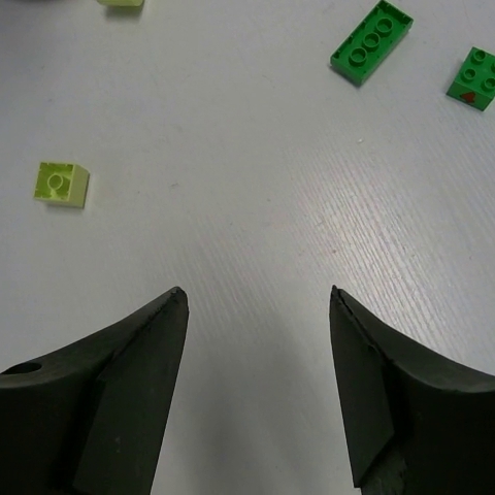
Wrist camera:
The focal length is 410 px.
The answer for where the lime green lego near (62, 183) is vertically in the image relative to the dark green brick near (362, 52) is down.
If the robot picked up the lime green lego near (62, 183), it would carry it to the dark green brick near (362, 52) by moving it to the right in the frame.
